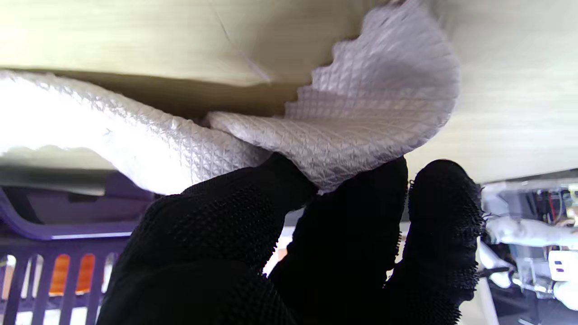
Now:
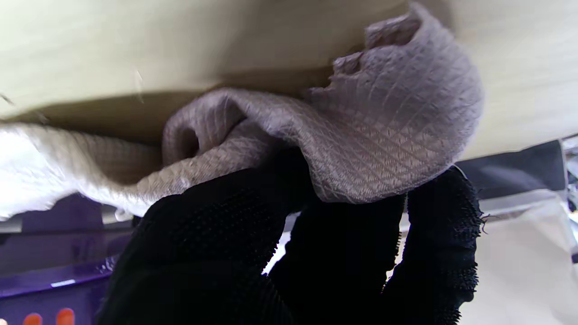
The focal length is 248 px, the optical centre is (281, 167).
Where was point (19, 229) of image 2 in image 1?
[102, 193]
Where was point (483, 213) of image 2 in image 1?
hidden
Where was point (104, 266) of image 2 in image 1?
hidden
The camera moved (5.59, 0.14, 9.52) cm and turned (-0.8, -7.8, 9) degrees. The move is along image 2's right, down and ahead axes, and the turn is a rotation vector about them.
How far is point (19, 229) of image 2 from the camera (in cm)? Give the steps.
In image 1: (102, 193)
Lens distortion: too large to triangulate
Estimated depth ≈ 18.2 cm
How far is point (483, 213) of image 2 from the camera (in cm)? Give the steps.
In image 1: hidden, so can't triangulate
Estimated depth ≈ 53.0 cm
